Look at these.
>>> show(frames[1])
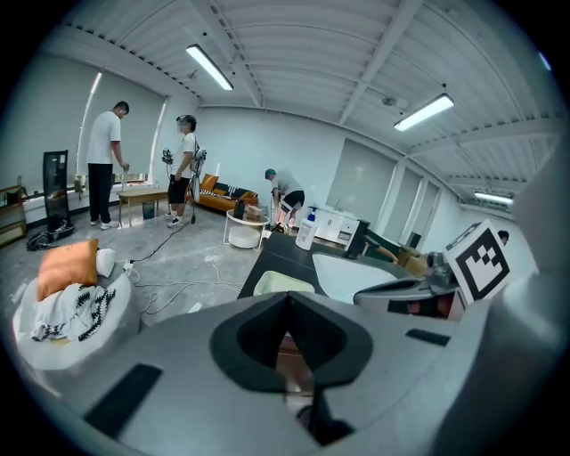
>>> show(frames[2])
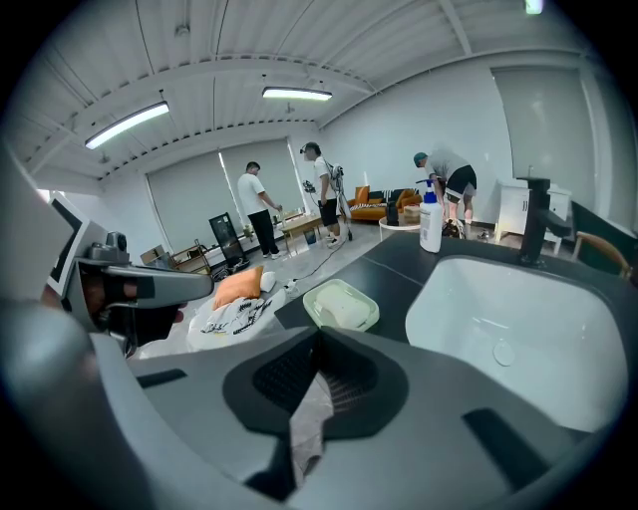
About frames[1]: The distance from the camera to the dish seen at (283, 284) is 0.28m.
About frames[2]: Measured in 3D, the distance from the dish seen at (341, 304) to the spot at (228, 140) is 3.96m.
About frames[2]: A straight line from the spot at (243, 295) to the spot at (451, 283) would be 1.33m long.
